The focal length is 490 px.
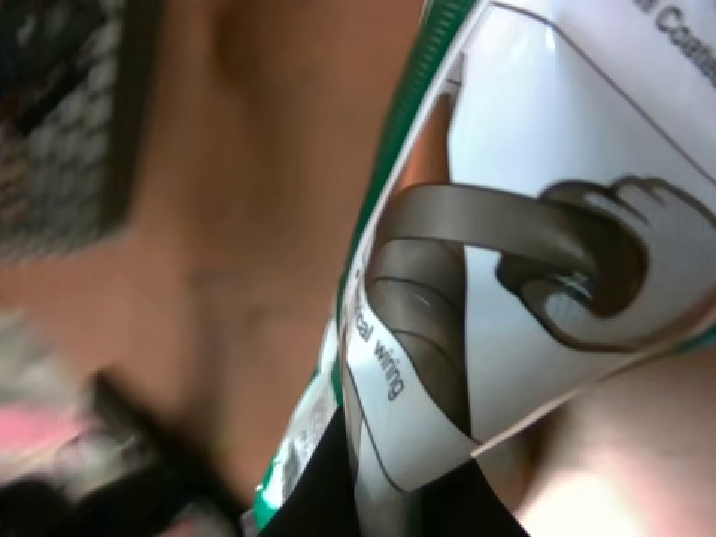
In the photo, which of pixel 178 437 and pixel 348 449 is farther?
pixel 178 437

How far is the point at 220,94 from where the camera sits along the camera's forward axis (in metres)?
0.46

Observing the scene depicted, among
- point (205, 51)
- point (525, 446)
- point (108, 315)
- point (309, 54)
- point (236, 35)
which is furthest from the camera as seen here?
point (108, 315)

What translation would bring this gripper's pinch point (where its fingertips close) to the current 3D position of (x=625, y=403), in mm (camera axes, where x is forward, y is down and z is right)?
(149, 36, 134)

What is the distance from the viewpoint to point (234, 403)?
1.469ft

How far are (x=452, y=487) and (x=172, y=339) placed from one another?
1.634 ft

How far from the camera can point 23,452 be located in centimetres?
96.1

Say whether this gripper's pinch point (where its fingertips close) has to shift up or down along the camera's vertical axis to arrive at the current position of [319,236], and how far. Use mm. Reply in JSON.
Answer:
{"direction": "up", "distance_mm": 59}

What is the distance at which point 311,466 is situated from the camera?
6.9cm

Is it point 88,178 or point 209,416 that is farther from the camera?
point 88,178

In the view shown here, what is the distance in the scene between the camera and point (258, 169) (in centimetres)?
42.2

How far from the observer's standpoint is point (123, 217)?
554 millimetres

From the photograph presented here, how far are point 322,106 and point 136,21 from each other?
263 millimetres

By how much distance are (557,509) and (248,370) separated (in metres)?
0.27

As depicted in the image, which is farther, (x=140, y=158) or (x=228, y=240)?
(x=140, y=158)

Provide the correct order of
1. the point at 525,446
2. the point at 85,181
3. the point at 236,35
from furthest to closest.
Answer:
1. the point at 85,181
2. the point at 236,35
3. the point at 525,446

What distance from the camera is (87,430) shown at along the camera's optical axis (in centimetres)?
59.2

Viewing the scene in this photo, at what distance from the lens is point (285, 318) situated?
404 mm

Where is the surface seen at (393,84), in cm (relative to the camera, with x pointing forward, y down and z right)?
(33.3, -12.7, 2.5)

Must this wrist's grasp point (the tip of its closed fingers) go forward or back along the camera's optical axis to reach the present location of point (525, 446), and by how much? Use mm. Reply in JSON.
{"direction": "forward", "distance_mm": 183}

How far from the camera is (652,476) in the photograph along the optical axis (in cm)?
23.6

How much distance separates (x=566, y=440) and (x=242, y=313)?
28.7 cm

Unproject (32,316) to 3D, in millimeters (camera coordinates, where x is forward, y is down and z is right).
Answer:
(762, 74, -497)

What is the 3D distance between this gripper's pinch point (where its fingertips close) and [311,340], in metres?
0.29

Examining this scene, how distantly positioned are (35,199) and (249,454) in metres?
0.32

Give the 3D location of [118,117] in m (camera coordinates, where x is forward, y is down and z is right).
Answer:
(0.508, -0.156, -0.245)

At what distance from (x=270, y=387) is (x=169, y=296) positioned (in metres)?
0.17
